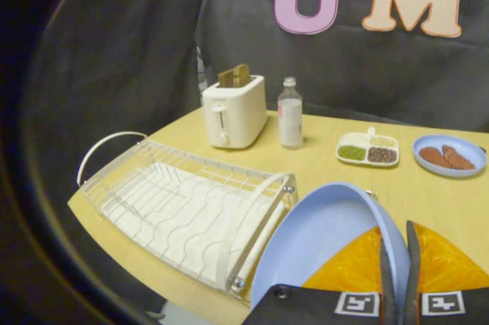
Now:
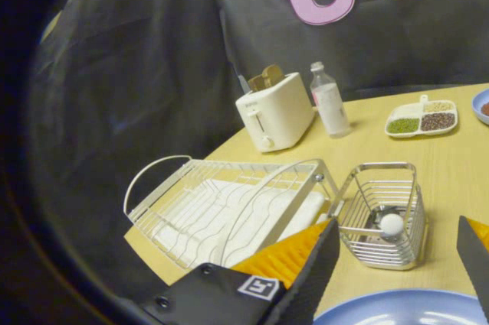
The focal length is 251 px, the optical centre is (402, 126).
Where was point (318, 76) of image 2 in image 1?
[287, 90]
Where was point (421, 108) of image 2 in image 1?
[368, 140]
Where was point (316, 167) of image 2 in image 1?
[287, 179]
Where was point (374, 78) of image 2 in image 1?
[325, 97]
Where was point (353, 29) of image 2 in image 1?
[322, 47]
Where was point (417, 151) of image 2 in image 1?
[361, 177]
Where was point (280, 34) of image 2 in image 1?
[253, 31]
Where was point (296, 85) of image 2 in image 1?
[259, 89]
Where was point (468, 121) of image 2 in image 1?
[407, 160]
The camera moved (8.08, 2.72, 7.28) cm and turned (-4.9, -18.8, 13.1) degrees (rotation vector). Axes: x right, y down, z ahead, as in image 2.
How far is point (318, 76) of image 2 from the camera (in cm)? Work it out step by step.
In image 1: (287, 90)
Lens distortion: too large to triangulate
Depth ≈ 50.3 cm
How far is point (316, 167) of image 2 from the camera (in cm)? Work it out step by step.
In image 1: (287, 179)
Lens distortion: too large to triangulate
Depth ≈ 31.1 cm
